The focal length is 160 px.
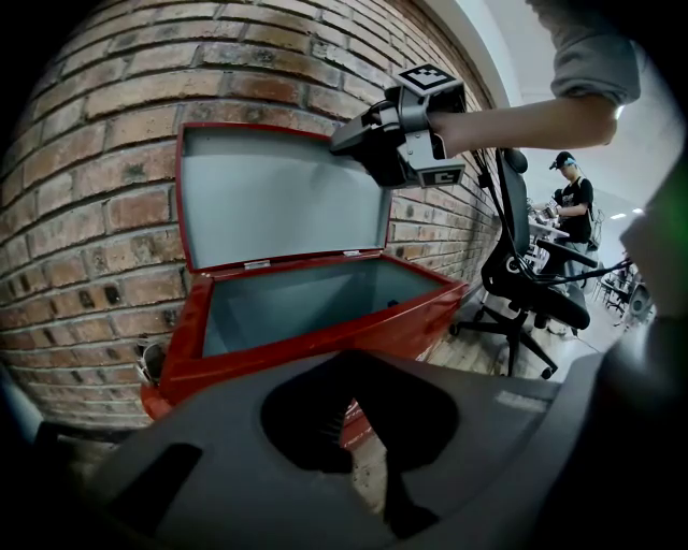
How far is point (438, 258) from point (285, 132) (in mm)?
636

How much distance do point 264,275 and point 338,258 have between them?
0.410ft

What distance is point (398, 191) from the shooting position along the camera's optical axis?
35.8 cm

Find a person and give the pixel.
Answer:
[569,204]

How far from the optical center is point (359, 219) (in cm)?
30.7

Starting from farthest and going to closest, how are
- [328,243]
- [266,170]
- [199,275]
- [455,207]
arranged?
[455,207]
[328,243]
[266,170]
[199,275]

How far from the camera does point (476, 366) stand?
0.603 metres

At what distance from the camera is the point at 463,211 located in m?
0.601

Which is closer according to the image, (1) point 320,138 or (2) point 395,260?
(1) point 320,138

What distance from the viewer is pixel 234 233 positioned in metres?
0.206

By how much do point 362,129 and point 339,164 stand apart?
0.299 feet

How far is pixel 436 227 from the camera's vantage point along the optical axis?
51.2cm

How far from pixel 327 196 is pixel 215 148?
7.27 inches

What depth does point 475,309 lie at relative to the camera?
3.515 ft

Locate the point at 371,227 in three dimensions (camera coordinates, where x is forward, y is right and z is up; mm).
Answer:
(330, 56, 100)

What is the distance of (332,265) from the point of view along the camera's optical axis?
11.94 inches

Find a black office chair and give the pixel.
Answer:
[526,289]

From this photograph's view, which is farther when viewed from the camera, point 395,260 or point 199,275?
point 395,260

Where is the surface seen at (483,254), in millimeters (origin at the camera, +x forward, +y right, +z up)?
(1072, 1121, 166)
